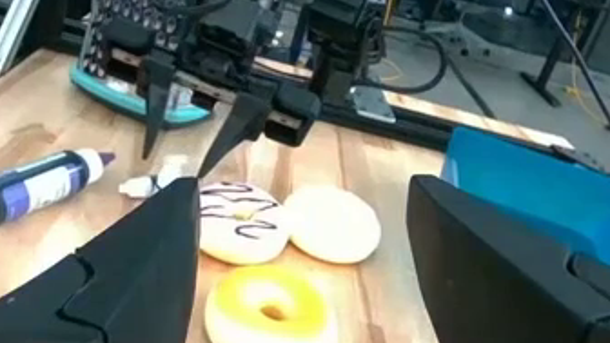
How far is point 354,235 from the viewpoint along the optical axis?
0.484 metres

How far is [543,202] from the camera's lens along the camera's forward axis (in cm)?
65.5

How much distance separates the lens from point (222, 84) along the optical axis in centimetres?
47.9

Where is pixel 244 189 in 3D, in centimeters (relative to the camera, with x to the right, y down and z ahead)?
(-5.0, 1.4, 48.5)

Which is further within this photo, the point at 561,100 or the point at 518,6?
the point at 518,6

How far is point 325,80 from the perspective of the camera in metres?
0.725

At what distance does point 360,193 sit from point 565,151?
0.392m

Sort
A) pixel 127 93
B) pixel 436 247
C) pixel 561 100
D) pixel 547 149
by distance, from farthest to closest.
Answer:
pixel 561 100 > pixel 547 149 > pixel 127 93 > pixel 436 247

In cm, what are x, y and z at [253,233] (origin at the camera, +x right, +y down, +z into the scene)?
(-3.9, 4.4, 43.6)

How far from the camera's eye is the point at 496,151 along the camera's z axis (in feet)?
2.109

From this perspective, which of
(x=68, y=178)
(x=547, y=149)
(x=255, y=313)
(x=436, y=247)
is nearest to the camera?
(x=436, y=247)

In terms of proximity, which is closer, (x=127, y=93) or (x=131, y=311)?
(x=131, y=311)

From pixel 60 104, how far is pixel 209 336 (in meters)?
0.329

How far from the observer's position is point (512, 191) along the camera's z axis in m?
0.656

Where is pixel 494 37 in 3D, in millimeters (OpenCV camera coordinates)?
(1524, -1089, 4786)

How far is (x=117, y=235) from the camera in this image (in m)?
0.079

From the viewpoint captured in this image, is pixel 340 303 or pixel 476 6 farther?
pixel 476 6

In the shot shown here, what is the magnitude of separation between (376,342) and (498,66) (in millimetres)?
4616

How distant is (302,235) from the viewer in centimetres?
47.5

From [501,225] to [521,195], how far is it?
605 mm

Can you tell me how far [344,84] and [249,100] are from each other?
277 millimetres

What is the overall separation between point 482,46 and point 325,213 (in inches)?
183.55

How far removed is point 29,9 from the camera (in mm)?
628
